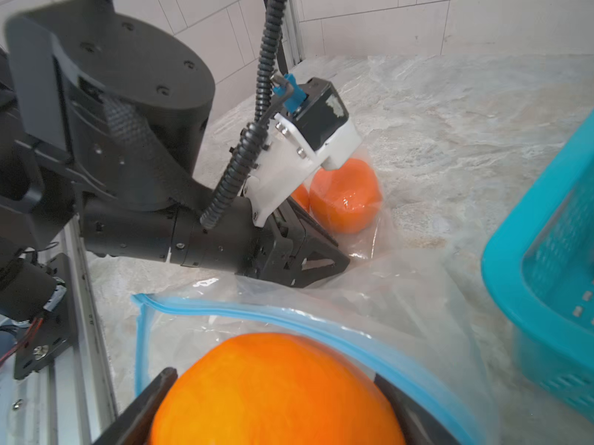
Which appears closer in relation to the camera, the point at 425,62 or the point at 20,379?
the point at 20,379

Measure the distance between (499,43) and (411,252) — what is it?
1.386 ft

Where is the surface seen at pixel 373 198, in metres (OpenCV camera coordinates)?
(0.076, -0.022, 0.262)

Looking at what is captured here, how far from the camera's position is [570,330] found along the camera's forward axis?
9.8cm

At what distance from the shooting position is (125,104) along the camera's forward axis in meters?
0.095

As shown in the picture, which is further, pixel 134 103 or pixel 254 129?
pixel 254 129

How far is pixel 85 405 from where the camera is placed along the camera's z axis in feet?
0.730

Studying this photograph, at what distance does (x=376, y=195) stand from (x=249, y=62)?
25.53 inches

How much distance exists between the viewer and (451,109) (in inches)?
16.00

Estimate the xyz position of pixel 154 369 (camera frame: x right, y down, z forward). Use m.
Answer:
(-0.145, 0.140, 0.235)

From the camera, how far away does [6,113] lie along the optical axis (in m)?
0.135

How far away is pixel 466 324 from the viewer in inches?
8.03

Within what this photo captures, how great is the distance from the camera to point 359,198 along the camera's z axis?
25.3cm

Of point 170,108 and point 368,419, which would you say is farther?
point 170,108

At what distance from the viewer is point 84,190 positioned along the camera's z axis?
0.429 ft

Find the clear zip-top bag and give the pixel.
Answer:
(390, 292)

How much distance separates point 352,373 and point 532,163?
341 millimetres

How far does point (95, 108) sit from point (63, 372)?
12.37 inches
